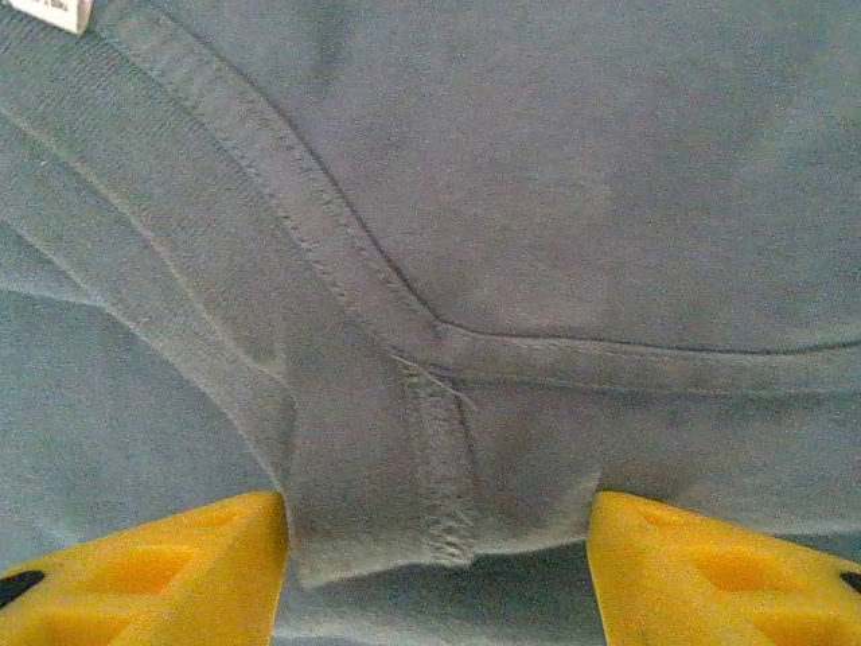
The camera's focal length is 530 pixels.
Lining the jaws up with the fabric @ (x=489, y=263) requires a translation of 0.010 m to the right and 0.038 m up.
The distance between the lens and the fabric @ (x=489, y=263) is 0.101 m.
